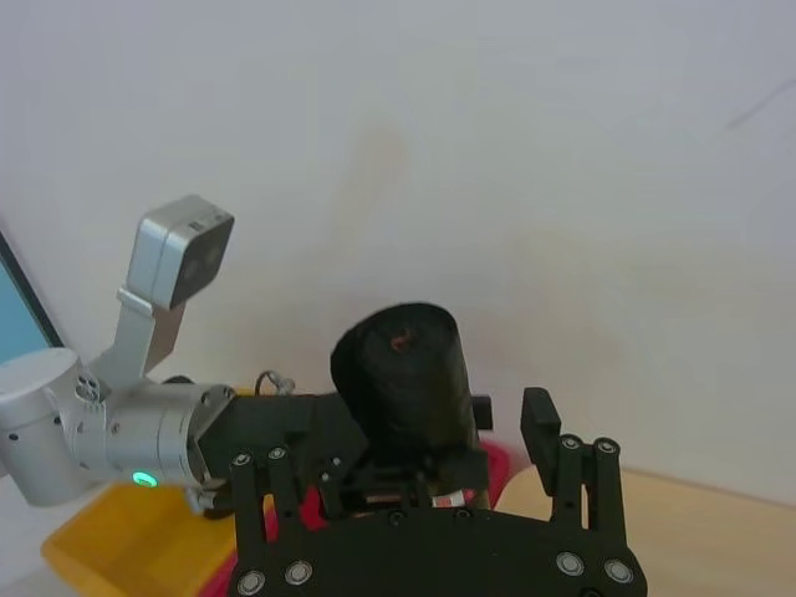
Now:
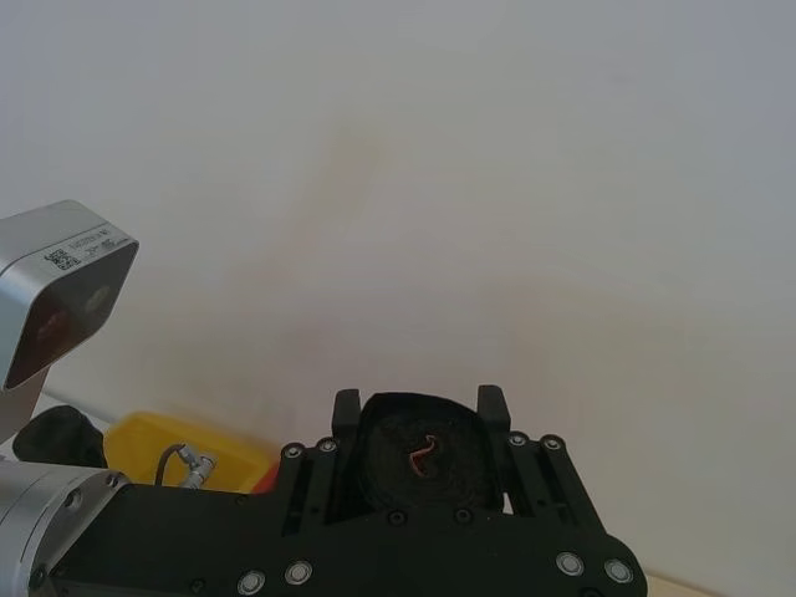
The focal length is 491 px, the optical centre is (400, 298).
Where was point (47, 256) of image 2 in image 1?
[189, 224]
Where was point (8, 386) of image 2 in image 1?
[171, 306]
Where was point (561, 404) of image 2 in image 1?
[568, 337]
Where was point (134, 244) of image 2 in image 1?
[232, 219]
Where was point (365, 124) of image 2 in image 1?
[385, 127]
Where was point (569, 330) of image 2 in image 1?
[564, 272]
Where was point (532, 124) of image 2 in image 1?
[512, 109]
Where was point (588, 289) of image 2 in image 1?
[574, 235]
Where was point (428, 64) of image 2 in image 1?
[427, 73]
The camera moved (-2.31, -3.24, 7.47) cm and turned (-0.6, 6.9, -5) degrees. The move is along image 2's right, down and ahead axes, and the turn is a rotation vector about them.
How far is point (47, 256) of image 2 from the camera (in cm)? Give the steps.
Match in image 1: (189, 224)
Lens distortion: small
With the camera's turn undone = (189, 224) rotated by (0.6, -6.9, 5) degrees = (123, 192)
Shift in x = 123 - 47 = 76 px
Pixels from centre = 123 - 400 = -277 px
Depth = (focal length * move right - pixels from centre * move ahead) / shift = (491 * (-2.31) - (-277) * 7.47) / 76 = (-1134.21 - (-2069.19)) / 76 = 934.98 / 76 = 12.3 cm
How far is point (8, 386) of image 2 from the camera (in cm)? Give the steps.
Match in image 1: (171, 306)
Lens distortion: small
With the camera's turn undone = (171, 306) rotated by (0.6, -6.9, 5) degrees = (95, 277)
Shift in y = 277 - 386 = -109 px
Pixels from centre = 277 - 298 = -21 px
Depth = (focal length * move down - pixels from centre * move ahead) / shift = (491 * (-3.24) - (-21) * 7.47) / (-109) = (-1590.84 - (-156.87)) / (-109) = -1433.97 / (-109) = 13.2 cm
